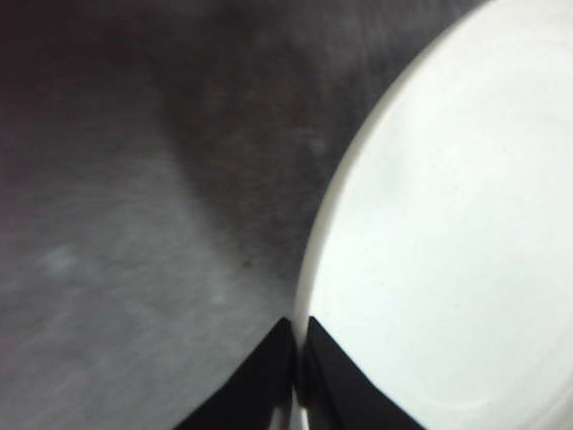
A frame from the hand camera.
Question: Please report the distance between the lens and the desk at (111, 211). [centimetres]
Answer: ~19.0 centimetres.

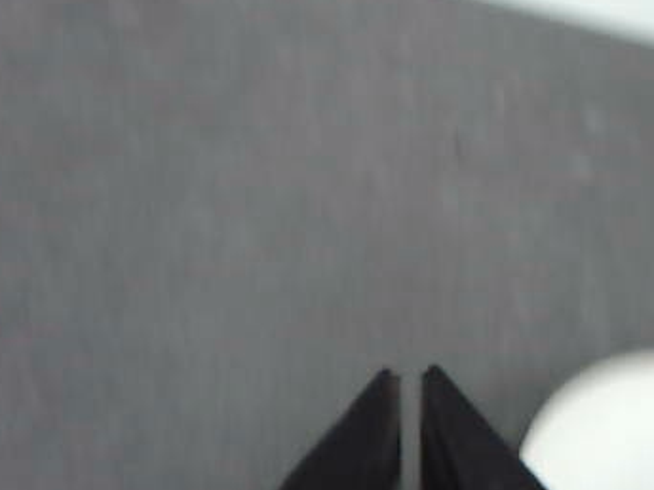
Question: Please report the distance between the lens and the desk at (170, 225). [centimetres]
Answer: ~38.2 centimetres.

